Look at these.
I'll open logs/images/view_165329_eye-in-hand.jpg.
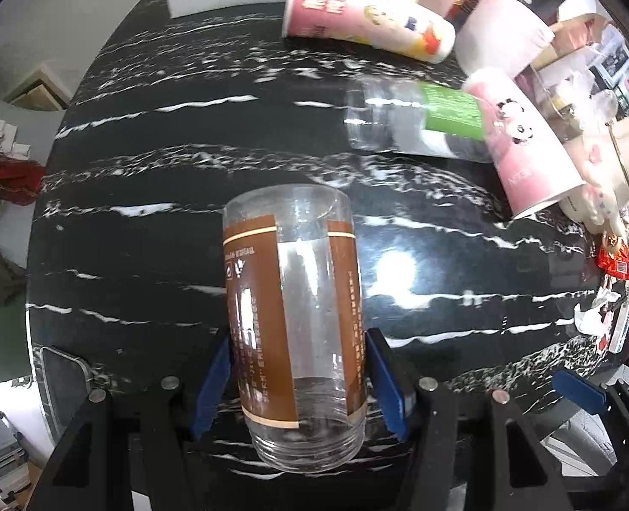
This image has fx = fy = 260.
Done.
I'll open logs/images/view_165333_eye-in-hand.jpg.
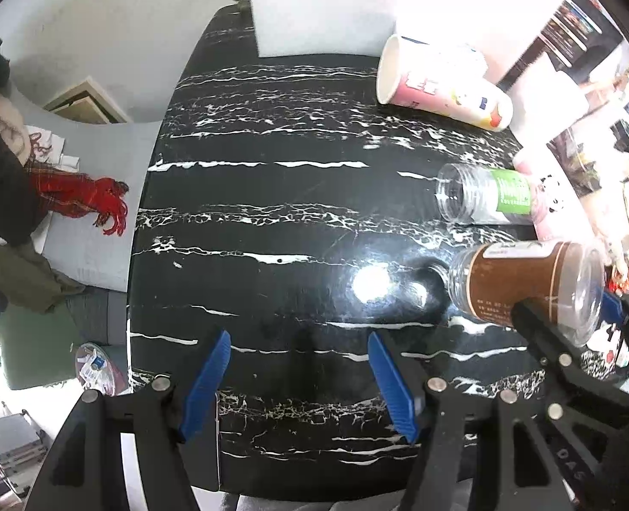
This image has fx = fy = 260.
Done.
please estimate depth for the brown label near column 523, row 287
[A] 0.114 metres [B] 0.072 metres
A
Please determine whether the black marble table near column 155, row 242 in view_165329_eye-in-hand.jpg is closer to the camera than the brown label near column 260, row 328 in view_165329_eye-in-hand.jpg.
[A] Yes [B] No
B
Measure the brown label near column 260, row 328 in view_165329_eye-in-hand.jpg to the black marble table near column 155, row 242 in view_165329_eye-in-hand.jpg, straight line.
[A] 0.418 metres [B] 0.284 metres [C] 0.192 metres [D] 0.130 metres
D
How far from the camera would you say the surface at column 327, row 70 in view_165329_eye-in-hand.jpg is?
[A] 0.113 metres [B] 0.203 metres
B
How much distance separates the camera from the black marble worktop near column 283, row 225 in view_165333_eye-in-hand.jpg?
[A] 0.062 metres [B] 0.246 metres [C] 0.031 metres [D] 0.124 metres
B
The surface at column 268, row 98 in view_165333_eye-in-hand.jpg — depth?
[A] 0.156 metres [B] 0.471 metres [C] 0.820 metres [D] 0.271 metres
D
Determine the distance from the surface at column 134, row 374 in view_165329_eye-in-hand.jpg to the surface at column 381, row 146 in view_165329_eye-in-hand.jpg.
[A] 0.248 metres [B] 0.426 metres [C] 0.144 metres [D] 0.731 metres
A
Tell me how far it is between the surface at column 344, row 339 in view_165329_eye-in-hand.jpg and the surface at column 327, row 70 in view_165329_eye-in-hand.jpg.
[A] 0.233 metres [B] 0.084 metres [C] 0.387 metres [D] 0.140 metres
A
